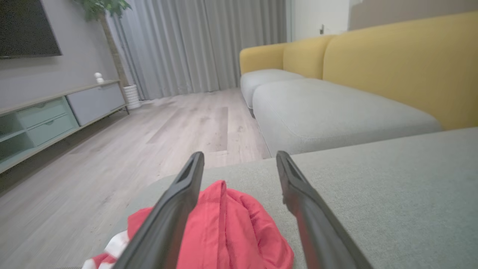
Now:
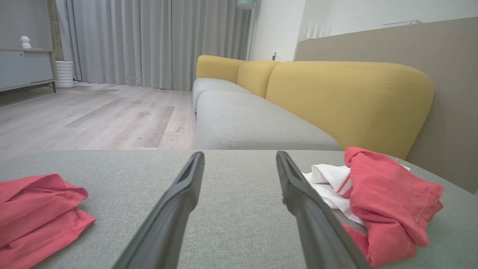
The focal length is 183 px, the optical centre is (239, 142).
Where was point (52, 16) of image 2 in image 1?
[112, 49]
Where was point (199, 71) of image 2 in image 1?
[244, 66]
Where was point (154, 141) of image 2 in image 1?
[221, 144]
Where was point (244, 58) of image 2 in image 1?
[285, 40]
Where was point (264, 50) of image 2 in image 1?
[307, 26]
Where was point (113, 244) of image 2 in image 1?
out of view
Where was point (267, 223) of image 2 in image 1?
[421, 237]
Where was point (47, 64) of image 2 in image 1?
[118, 91]
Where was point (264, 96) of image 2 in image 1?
[321, 77]
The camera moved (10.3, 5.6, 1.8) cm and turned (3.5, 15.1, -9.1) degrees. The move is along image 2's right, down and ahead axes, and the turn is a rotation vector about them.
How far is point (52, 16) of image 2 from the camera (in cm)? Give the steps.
In image 1: (112, 49)
Lens distortion: too large to triangulate
Depth ≈ 210.9 cm
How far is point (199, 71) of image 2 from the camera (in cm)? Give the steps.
In image 1: (244, 66)
Lens distortion: small
Corrected for the turn = (244, 66) rotated by (-3.5, -15.1, 9.1) degrees = (207, 75)
Parallax in x = 207 - 199 = 8 px, too small to triangulate
Depth ≈ 264.6 cm
